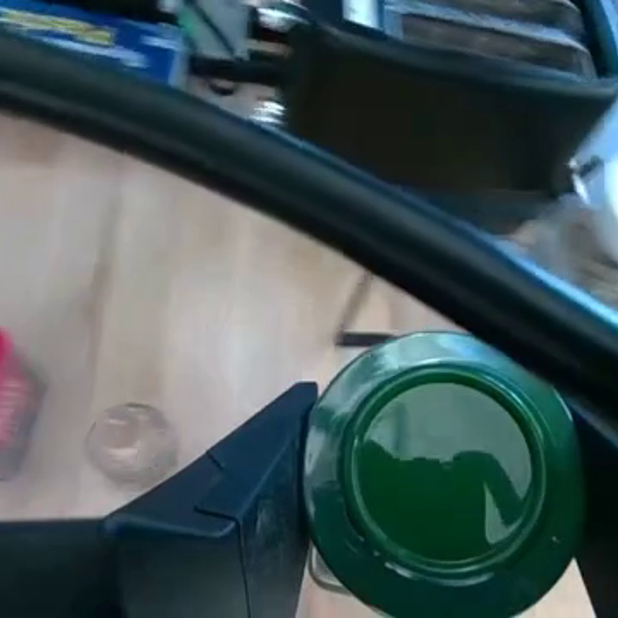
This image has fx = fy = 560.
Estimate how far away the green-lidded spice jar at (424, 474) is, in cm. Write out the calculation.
Real span: about 4.2 cm
Edge pixels: (304, 474), (581, 474)
Span in pixels = 581 - 304 = 277 px
Depth = focal length * real span / span in pixels = 560 * 4.2 / 277 = 8.5 cm
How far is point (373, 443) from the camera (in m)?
0.081
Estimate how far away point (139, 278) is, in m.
0.390
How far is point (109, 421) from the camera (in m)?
0.296
